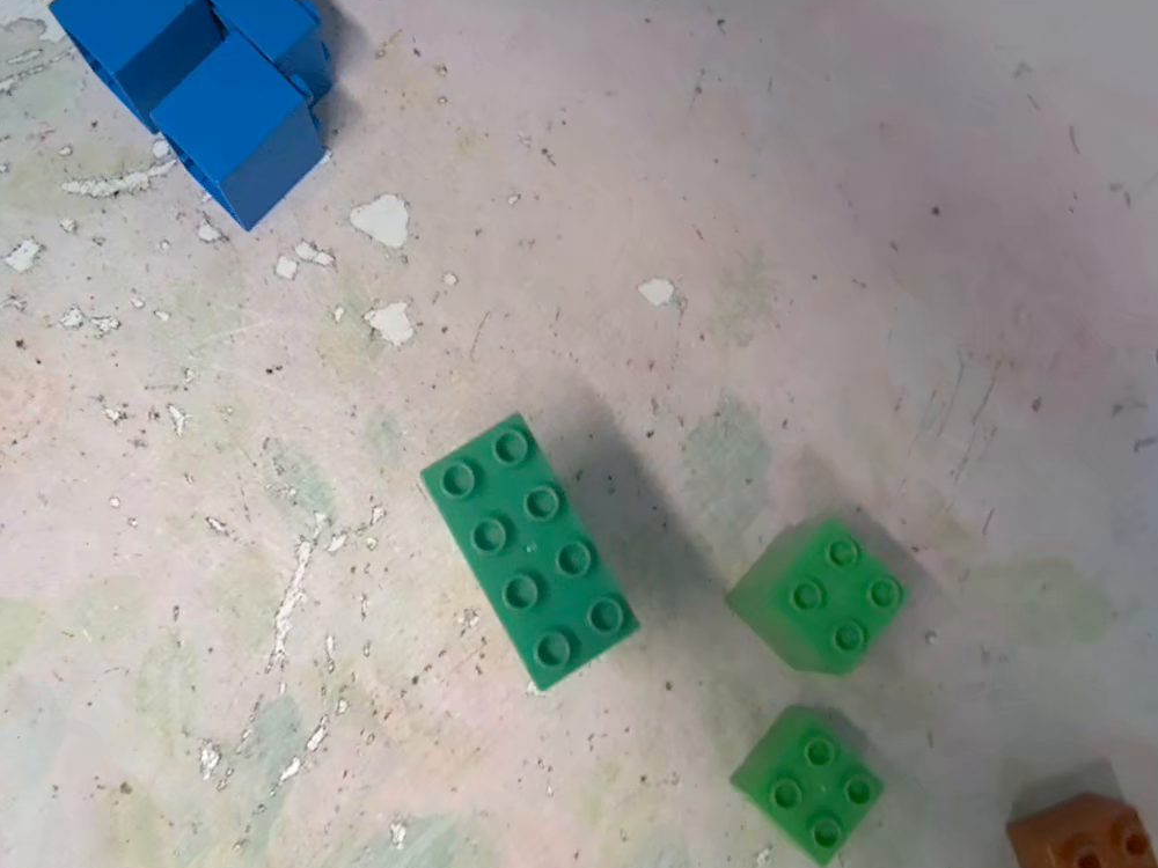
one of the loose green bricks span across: 32 mm.
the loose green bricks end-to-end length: 63 mm.
